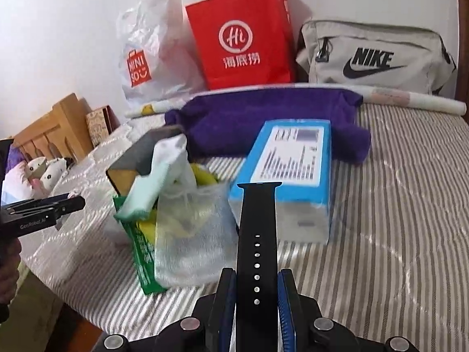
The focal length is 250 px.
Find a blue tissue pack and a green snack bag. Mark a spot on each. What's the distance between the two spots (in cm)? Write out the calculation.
Blue tissue pack: pixel (292, 171), depth ≈ 23.4 cm
Green snack bag: pixel (142, 253), depth ≈ 24.2 cm
Offset across the image ≈ 17.4 cm
Depth offset = 24.2 - 23.4 = 0.8 cm
Total distance = √(offset across the image² + depth offset²) = √(17.4² + 0.8²) = 17.4 cm
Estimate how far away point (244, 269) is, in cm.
12.6
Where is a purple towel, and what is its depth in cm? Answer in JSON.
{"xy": [245, 113], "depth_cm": 49.6}
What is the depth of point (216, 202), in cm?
25.4
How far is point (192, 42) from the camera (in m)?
0.566
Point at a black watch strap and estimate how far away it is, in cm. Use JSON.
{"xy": [257, 261], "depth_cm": 12.8}
